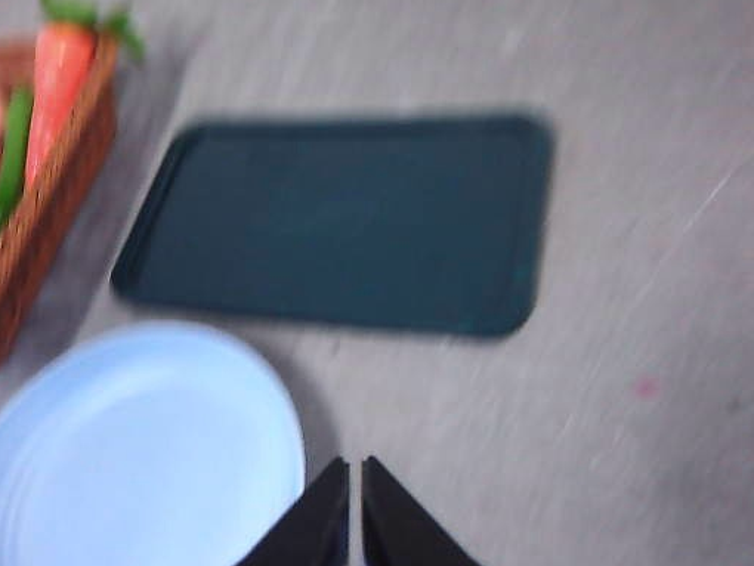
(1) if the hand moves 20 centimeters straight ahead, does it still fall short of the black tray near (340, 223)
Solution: Yes.
